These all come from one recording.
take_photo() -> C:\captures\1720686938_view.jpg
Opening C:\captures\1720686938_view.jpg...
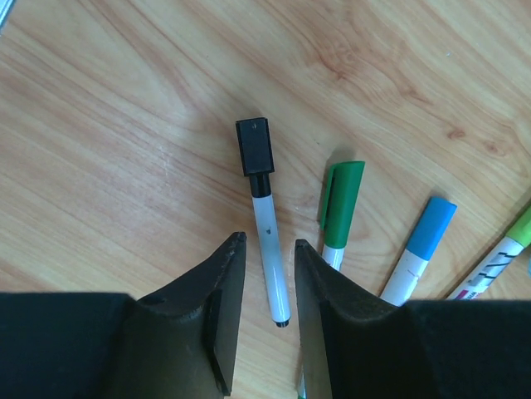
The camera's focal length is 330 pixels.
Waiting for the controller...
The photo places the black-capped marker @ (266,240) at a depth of 149 mm.
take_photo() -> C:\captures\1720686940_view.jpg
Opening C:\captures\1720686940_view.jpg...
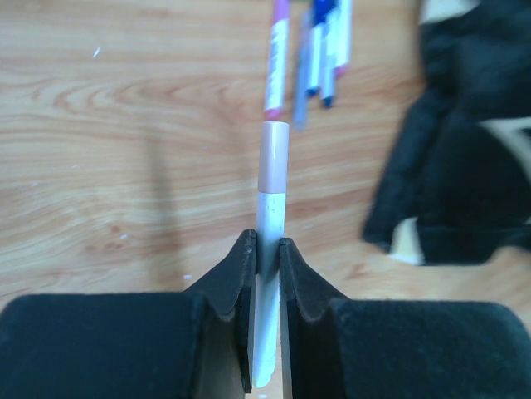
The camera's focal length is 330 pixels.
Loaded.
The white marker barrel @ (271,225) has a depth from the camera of 137 mm.
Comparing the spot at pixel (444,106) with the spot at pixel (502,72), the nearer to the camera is the spot at pixel (502,72).
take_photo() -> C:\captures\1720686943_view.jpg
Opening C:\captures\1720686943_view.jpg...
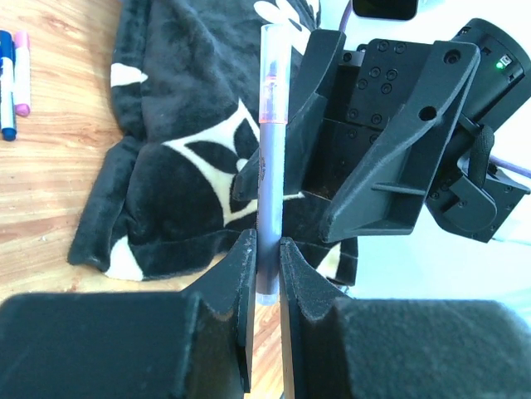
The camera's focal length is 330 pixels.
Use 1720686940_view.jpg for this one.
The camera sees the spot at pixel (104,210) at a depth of 216 mm.
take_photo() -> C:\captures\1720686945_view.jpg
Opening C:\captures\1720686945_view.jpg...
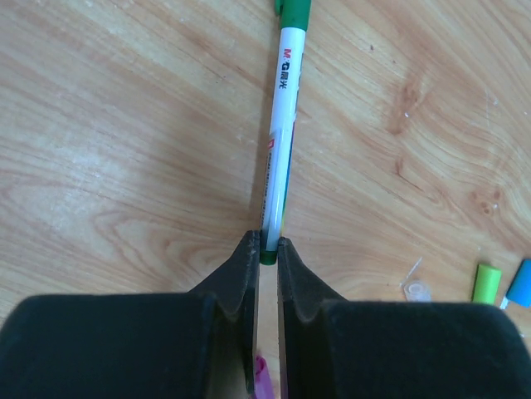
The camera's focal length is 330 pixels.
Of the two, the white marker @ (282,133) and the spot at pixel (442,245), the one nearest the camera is the white marker @ (282,133).
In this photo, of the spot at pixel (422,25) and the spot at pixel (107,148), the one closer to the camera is the spot at pixel (107,148).
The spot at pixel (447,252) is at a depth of 198 mm.
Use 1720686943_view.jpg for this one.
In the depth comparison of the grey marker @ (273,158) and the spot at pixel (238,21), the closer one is the grey marker @ (273,158).
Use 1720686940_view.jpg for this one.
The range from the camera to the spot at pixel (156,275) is 222 mm.
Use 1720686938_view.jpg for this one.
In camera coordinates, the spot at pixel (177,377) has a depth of 56 mm.
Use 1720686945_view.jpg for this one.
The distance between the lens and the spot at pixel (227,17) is 128 mm.
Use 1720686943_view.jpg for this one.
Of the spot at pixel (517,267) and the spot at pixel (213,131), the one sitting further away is the spot at pixel (517,267).
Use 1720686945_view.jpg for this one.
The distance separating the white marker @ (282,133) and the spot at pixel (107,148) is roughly 70 mm.
